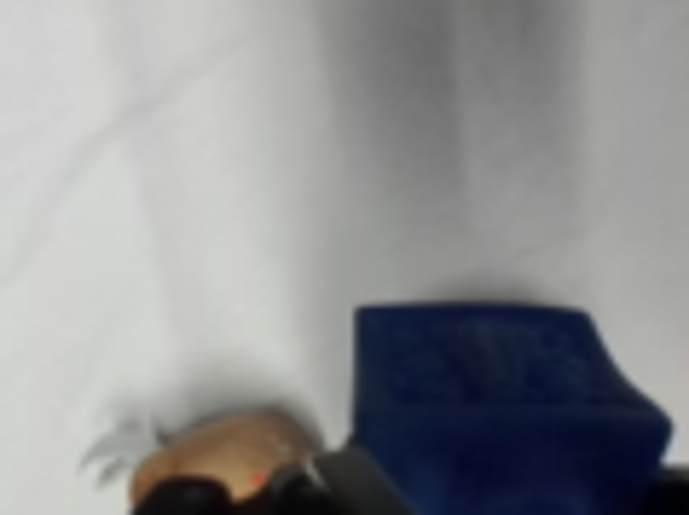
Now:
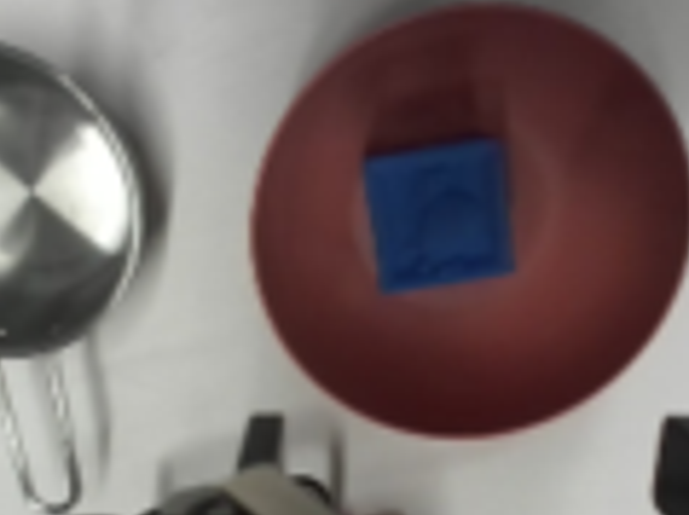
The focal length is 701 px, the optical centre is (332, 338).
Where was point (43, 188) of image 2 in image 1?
hidden
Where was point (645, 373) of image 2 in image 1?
out of view
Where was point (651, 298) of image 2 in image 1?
out of view
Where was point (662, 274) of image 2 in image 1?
out of view
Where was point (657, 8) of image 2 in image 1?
out of view
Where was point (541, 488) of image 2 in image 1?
out of view
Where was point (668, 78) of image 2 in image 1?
out of view
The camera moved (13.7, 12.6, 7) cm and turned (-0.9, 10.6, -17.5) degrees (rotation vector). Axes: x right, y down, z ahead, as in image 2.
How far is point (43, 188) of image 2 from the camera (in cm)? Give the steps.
In image 1: hidden, so can't triangulate
Depth by eye ≈ 33.2 cm
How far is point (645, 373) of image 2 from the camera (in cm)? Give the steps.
In image 1: out of view, so can't triangulate
Depth by eye ≈ 35.5 cm
